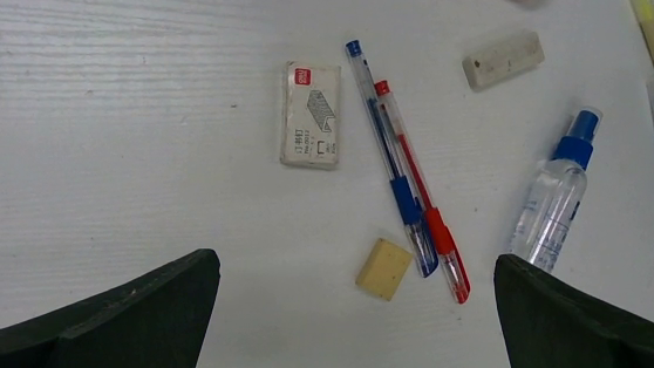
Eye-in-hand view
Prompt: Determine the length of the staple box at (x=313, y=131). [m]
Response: That's around 0.054 m.

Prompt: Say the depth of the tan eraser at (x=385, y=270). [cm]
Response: Somewhere near 27.4 cm.

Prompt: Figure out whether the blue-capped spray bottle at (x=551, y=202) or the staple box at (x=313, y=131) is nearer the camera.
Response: Pretty sure it's the staple box.

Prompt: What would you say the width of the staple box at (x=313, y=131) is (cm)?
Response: I'd put it at 3.1 cm.

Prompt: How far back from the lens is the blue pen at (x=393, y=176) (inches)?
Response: The depth is 11.0 in.

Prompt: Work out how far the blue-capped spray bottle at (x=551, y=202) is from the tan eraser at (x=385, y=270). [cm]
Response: ~11.8 cm

